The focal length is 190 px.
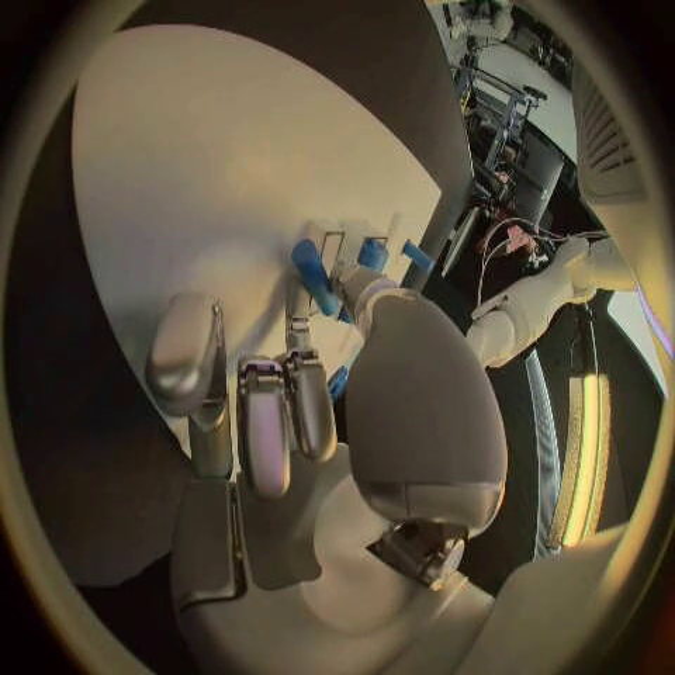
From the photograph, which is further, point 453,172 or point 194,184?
point 453,172

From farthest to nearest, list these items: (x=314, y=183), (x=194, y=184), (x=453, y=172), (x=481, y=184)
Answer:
(x=481, y=184) → (x=453, y=172) → (x=314, y=183) → (x=194, y=184)

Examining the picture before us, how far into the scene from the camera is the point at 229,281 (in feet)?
0.29

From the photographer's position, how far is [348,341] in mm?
285

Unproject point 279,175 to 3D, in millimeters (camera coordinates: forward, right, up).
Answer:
(77, -26, 62)

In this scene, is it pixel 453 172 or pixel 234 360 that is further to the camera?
pixel 453 172

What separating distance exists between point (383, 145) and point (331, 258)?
82mm

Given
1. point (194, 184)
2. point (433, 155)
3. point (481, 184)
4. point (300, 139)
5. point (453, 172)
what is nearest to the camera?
point (194, 184)

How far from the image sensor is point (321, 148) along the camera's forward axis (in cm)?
8.3

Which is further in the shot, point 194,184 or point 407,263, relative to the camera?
point 407,263

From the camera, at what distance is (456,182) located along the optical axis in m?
0.30

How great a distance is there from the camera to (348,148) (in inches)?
3.70

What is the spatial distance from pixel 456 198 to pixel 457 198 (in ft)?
0.06

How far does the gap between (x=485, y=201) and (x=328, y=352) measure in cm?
67.6

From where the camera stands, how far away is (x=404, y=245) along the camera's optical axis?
233 millimetres

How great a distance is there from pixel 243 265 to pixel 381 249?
0.328 ft

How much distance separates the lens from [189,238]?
6.1 cm

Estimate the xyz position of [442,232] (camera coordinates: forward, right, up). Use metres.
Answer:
(0.423, 0.285, 0.217)

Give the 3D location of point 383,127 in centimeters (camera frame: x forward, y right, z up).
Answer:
(10.1, 3.5, 11.8)

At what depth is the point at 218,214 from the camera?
6.6 centimetres

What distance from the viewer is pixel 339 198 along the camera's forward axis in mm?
114

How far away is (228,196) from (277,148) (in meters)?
0.03
